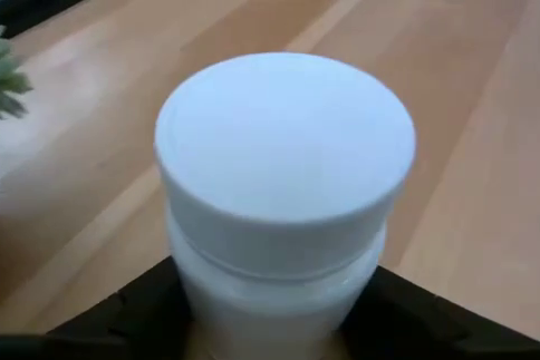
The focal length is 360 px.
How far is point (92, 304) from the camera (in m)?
0.110
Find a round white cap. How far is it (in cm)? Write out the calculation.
Location: (280, 201)
Endpoints: (160, 165), (410, 165)
Span in the image = 410 − 160 = 250 px
Physical span ≈ 3.4 cm
Depth = focal length × physical span / span in the image = 360 × 3.4 / 250 = 4.9 cm
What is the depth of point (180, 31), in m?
0.212
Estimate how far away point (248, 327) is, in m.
0.066
